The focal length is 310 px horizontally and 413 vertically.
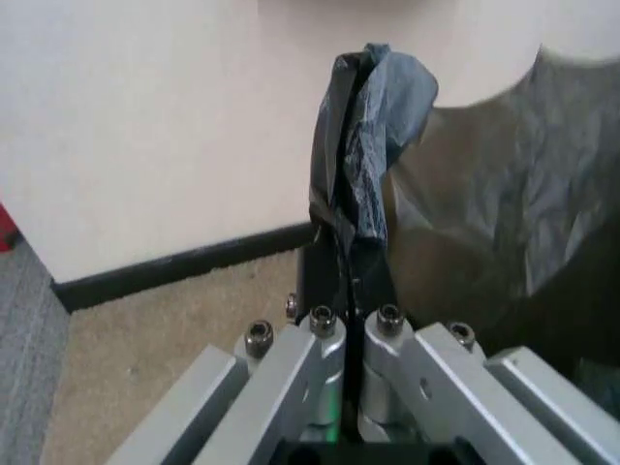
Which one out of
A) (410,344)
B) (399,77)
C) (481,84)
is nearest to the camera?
(410,344)

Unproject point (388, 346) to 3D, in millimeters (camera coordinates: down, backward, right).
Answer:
(24, -88, 23)

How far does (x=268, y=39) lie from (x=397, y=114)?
0.341 meters

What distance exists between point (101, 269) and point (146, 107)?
0.866ft

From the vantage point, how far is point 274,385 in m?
0.071

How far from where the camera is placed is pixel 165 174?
1.594ft

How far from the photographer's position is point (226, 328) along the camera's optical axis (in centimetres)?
56.0

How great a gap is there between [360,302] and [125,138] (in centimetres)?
44.8

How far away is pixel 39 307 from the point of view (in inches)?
22.59

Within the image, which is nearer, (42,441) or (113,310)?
(42,441)

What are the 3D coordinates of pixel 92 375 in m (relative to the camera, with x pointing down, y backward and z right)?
(0.179, -0.508, -0.357)

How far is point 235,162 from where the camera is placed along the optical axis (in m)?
0.510

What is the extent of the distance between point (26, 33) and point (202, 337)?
38.8 cm

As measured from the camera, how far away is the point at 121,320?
56.2 centimetres

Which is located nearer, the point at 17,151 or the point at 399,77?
the point at 399,77

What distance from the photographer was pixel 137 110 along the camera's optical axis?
42.2 centimetres

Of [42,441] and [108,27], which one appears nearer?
[108,27]

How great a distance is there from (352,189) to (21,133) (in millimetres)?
480

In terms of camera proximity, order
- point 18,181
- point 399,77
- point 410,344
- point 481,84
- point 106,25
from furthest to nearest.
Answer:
point 481,84
point 18,181
point 106,25
point 399,77
point 410,344

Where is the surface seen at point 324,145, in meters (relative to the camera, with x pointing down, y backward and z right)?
(-0.026, -0.129, 0.006)

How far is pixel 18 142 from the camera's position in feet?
1.318

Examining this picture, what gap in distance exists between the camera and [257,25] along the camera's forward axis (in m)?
0.406

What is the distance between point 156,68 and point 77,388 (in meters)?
0.401
